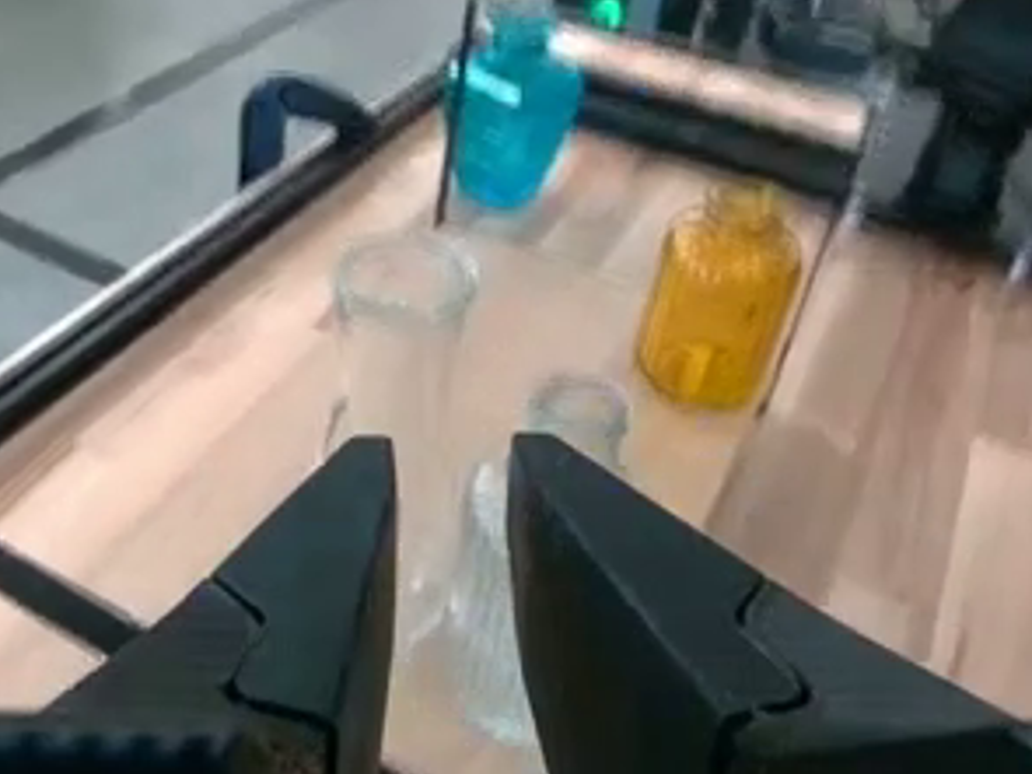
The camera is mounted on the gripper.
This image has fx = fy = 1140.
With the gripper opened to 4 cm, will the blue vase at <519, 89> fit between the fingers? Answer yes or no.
no
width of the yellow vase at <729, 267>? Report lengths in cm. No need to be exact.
approx. 6 cm
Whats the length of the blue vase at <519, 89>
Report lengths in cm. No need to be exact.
approx. 12 cm
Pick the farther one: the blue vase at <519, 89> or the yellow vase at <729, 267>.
the blue vase
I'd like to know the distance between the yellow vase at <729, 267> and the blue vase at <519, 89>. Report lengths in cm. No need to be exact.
approx. 25 cm
